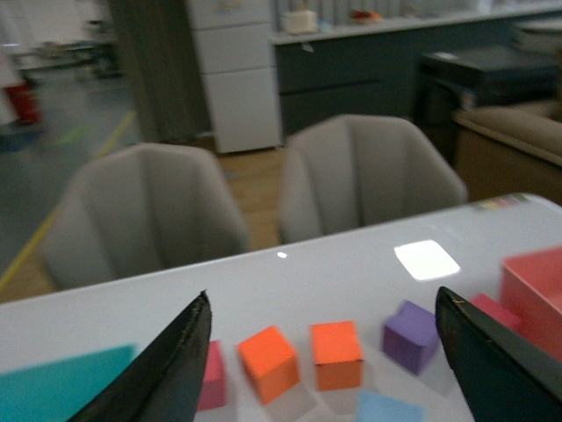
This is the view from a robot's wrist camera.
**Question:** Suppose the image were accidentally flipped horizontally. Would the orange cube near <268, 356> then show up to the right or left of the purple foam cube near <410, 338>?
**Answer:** right

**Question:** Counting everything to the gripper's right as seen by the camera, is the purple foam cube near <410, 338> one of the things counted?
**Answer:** yes

